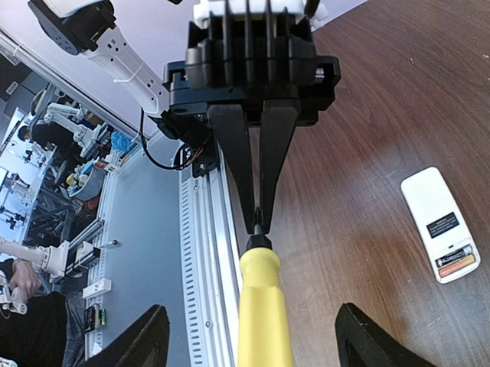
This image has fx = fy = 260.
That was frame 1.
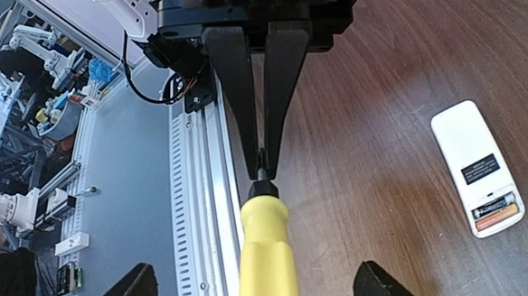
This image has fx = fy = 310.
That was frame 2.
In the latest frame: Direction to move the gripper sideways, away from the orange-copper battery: left.
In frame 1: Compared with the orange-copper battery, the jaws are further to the left in the image.
